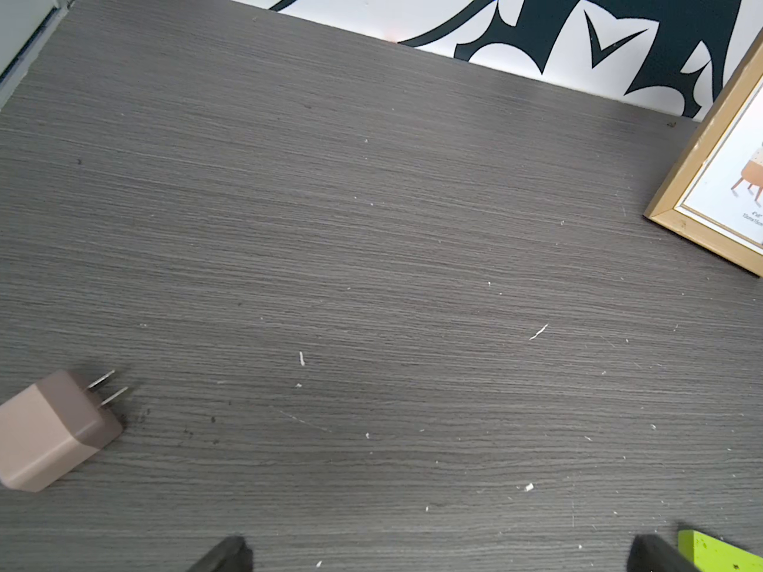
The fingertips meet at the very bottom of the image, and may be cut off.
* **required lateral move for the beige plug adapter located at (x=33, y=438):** left
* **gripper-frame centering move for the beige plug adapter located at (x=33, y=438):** 20.0 centimetres left and 4.3 centimetres down
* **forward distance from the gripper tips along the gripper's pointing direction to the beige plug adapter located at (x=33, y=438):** 9.2 centimetres
